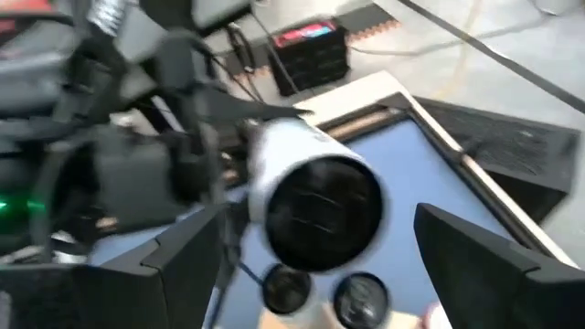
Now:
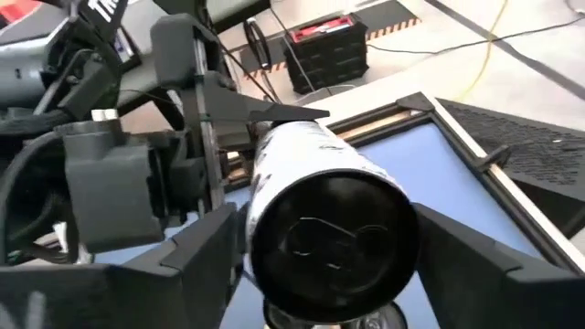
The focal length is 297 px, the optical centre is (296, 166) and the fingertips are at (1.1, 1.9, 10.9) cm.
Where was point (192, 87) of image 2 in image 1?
[191, 92]
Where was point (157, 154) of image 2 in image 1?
[168, 151]
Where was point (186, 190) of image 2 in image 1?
[193, 182]
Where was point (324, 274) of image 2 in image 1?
[318, 236]
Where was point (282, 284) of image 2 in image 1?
[287, 246]
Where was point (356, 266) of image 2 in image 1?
[341, 227]
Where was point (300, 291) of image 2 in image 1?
[299, 251]
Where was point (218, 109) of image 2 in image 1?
[219, 111]
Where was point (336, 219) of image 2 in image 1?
[327, 194]
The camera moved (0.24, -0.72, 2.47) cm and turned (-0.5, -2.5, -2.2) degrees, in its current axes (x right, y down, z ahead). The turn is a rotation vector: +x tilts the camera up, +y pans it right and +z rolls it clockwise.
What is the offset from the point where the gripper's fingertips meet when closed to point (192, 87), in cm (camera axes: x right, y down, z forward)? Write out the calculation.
Same point in image 1: (191, 92)
Lens distortion: small
With the camera's turn undone = (191, 92) rotated by (0.5, 2.5, 2.2) degrees = (208, 87)
Shift in x = 208 - 192 = 16 px
Pixels from centre = 208 - 296 = -88 px
Depth = (focal length × move right - pixels from centre × move ahead) / shift = (297 × 0.24 - (-88) × 2.47) / 16 = (71.28 - (-217.36)) / 16 = 288.64 / 16 = 18.0 cm
Right of the camera = (x - centre x) × depth / focal length = (192 - 296) × 18.0 / 297 = -6.3 cm
Down from the camera = (y - centre y) × depth / focal length = (87 - 166) × 18.0 / 297 = -4.8 cm
Offset = (right, down, depth) - fingertips = (-6.3, -4.8, 18.0) - (1.1, 1.9, 10.9) = (-7.4, -6.7, 7.1) cm
Between the fingers? no
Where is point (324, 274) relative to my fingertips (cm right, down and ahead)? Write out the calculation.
Same point in image 1: (318, 236)
Lens distortion: small
With the camera's turn undone = (318, 236) rotated by (0.5, 2.5, 2.2) degrees = (328, 235)
Shift in y = 235 - 274 = -39 px
Pixels from centre = 235 - 166 = 69 px
Depth = (focal length × move down - pixels from centre × move ahead) / shift = (297 × (-0.72) - 69 × 2.47) / (-39) = (-213.84 - 170.43) / (-39) = -384.27 / (-39) = 9.9 cm
Right of the camera = (x - centre x) × depth / focal length = (324 - 296) × 9.9 / 297 = 0.9 cm
Down from the camera = (y - centre y) × depth / focal length = (274 - 166) × 9.9 / 297 = 3.6 cm
Offset = (right, down, depth) - fingertips = (0.9, 3.6, 9.9) - (1.1, 1.9, 10.9) = (-0.2, 1.7, -1.0) cm
Between the fingers? maybe
